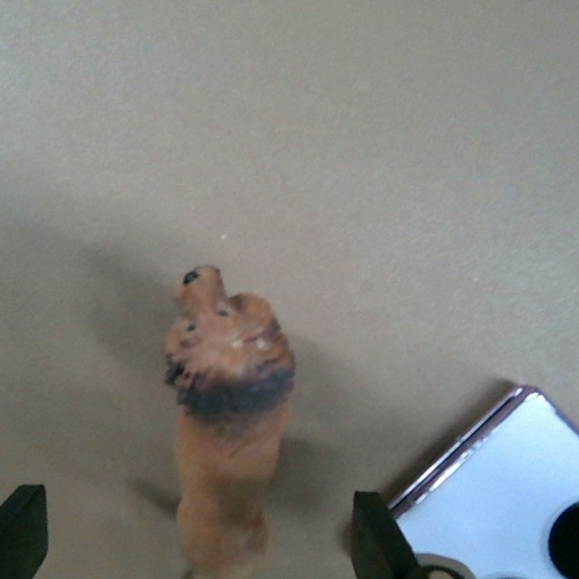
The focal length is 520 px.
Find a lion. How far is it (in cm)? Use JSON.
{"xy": [231, 359], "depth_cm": 11.1}
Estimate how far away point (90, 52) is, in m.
0.176
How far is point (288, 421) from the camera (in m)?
0.185
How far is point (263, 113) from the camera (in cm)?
17.5
